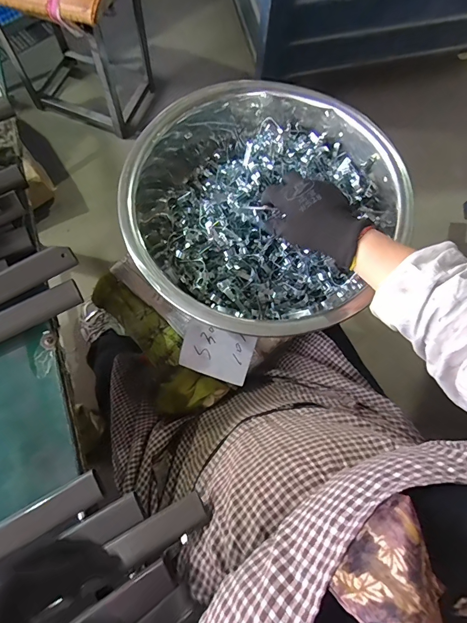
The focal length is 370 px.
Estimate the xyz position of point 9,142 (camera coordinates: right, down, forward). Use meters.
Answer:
(-0.285, -0.215, 0.469)

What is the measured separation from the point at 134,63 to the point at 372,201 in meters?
1.32

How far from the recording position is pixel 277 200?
0.46 metres

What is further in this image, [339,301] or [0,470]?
[339,301]

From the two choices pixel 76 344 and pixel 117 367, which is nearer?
pixel 117 367

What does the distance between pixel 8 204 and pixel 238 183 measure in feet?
0.97

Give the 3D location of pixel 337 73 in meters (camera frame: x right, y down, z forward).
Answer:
(0.383, -0.874, 1.353)

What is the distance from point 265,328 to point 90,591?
0.29 m

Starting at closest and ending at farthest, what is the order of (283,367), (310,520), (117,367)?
(310,520) → (283,367) → (117,367)

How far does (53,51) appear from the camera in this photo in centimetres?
138.2

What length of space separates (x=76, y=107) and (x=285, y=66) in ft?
2.48

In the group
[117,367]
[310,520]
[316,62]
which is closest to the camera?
[310,520]

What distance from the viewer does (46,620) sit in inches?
8.50

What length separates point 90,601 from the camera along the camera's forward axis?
24.1 centimetres

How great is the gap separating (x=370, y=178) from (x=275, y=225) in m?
0.19

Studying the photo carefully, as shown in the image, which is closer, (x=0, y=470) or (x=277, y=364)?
(x=0, y=470)

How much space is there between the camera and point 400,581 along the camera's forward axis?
0.16m

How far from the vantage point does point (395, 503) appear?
0.18 metres

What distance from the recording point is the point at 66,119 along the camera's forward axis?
4.402ft

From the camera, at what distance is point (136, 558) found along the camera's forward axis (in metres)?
0.32

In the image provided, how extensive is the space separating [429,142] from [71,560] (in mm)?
1530

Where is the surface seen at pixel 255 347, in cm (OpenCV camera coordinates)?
(3.3, 5.4, 54.7)

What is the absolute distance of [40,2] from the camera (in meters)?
0.89
